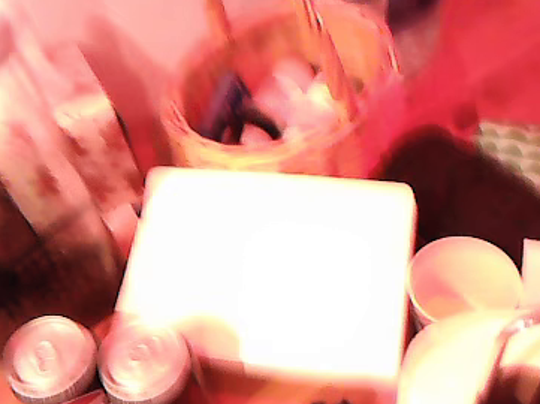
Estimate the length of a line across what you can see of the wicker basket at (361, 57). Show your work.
Real span ≈ 17.4 cm
Edges: (211, 38), (398, 70)
Span in the image = √((398 - 211)² + (70 - 38)²) = 190 px
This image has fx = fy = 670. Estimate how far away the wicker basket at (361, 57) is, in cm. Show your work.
Distance = focal length · real span / span in the image = 670 · 17.4 / 190 = 61.4 cm
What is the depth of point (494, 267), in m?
0.509
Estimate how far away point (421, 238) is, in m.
0.571
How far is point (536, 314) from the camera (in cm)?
31.5
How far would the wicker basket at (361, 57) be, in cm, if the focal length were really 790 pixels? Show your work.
Distance = focal length · real span / span in the image = 790 · 17.4 / 190 = 72.3 cm
